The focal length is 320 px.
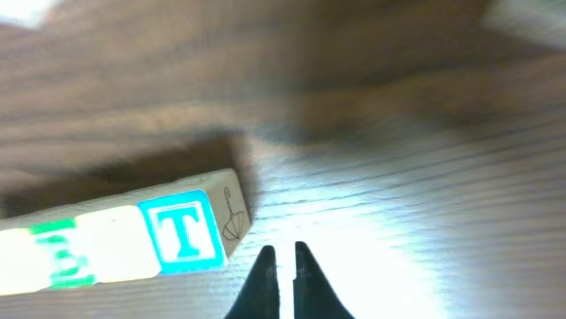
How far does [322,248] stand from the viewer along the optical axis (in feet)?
0.455

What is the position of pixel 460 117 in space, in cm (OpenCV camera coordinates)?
(6.5, -1.5, 11.6)

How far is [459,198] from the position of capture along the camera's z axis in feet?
0.401

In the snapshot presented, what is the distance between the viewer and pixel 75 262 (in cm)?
13.2

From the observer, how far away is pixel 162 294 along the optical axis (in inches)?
6.43

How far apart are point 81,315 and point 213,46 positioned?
17.1 centimetres

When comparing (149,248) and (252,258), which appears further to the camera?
(252,258)

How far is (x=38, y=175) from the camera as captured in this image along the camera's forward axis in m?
0.165

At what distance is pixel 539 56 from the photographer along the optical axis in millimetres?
107

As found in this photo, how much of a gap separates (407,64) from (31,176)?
7.61 inches

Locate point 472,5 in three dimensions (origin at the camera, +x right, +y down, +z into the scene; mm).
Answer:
(65, -53, 108)

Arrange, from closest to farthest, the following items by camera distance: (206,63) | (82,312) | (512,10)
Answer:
(512,10) < (206,63) < (82,312)

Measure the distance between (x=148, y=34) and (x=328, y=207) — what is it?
10.8 centimetres

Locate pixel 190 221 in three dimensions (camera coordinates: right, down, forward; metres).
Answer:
(-0.034, 0.023, 0.115)

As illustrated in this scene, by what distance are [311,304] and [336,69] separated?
0.288 feet

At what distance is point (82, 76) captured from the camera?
0.147 m

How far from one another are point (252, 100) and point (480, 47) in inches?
3.37

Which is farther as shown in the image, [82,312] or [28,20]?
[82,312]

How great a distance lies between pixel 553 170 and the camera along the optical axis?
0.113 metres

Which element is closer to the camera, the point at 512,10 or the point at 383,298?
the point at 512,10

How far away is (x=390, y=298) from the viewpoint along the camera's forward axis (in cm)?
13.7

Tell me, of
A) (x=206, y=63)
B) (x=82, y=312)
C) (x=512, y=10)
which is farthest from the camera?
(x=82, y=312)

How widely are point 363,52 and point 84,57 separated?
4.98 inches
